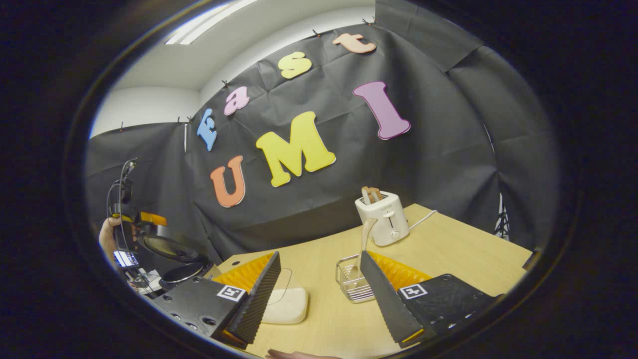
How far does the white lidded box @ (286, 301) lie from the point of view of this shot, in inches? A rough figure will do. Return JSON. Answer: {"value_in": 12}
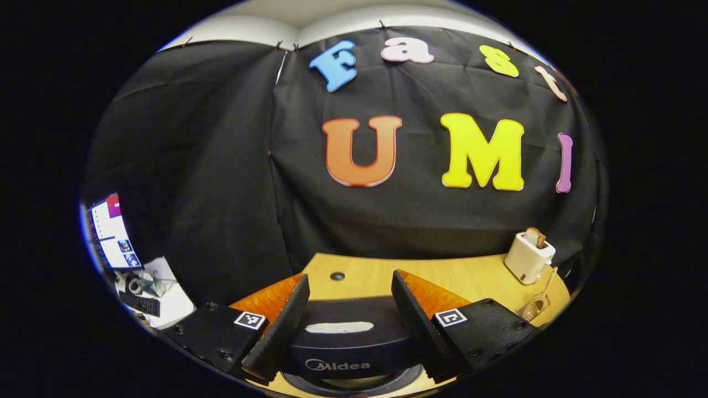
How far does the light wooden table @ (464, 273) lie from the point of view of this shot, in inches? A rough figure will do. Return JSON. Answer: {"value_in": 19}
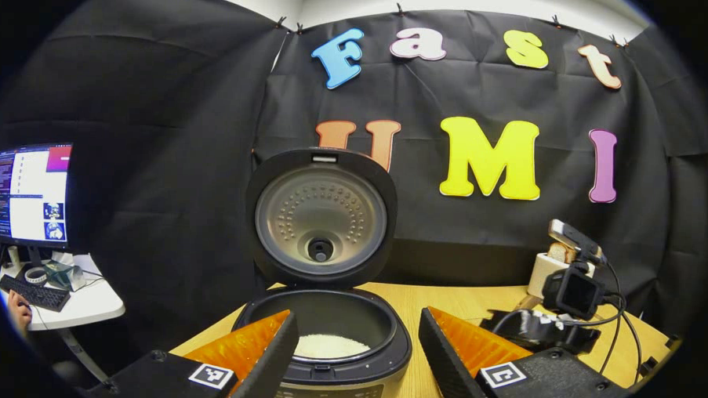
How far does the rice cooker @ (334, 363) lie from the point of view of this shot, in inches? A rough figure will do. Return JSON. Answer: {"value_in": 7}
